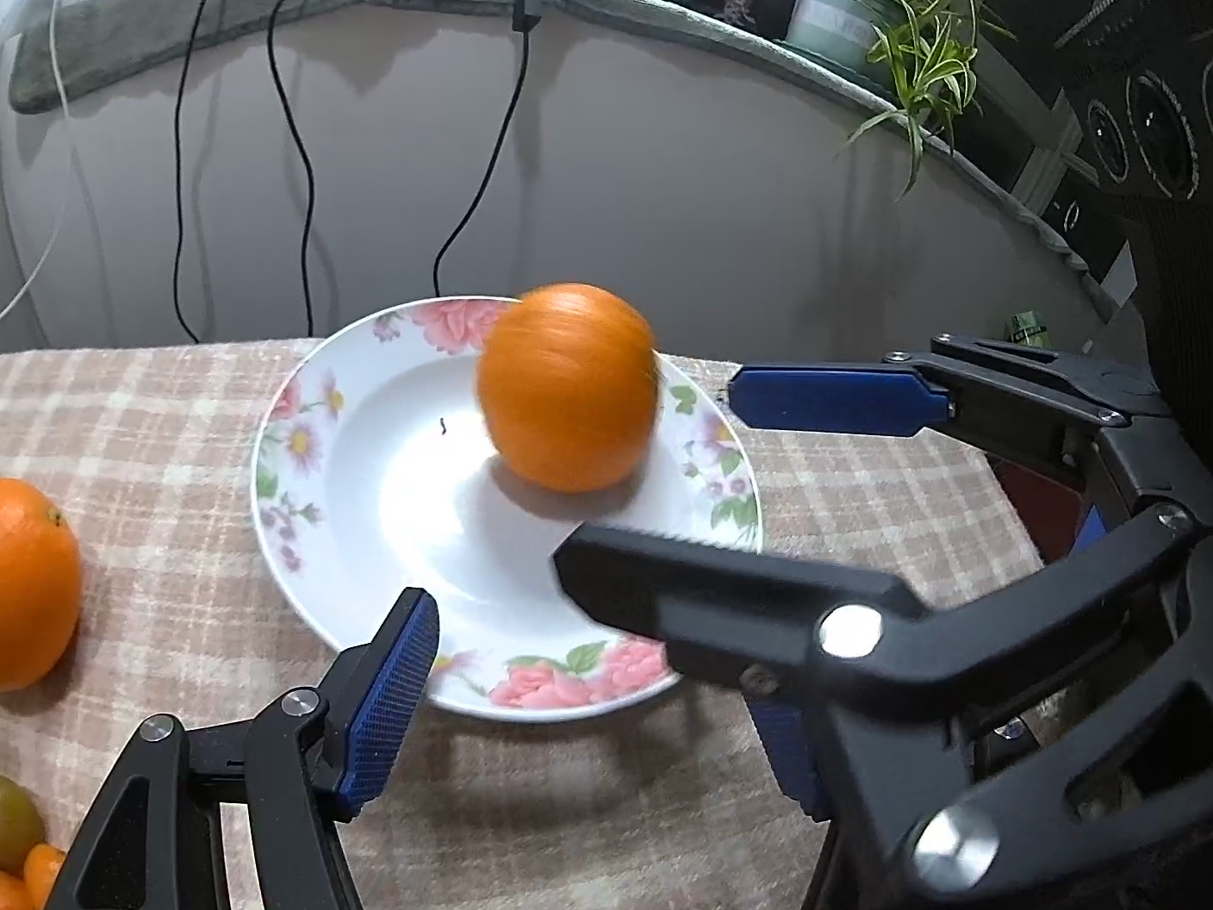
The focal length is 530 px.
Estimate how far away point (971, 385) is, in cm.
9.7
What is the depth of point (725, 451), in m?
0.204
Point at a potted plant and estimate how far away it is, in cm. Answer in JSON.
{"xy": [876, 46], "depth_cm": 25.4}
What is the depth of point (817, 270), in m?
0.473
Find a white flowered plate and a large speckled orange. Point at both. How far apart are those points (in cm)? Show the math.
White flowered plate: at (383, 486), depth: about 18.0 cm
Large speckled orange: at (565, 369), depth: about 14.7 cm
Offset in the image plane: about 7.5 cm
Depth offset = 18.0 - 14.7 = 3.3 cm
Total distance = sqrt(offset in the image plane^2 + depth offset^2) = sqrt(7.5^2 + 3.3^2) = 8.2 cm
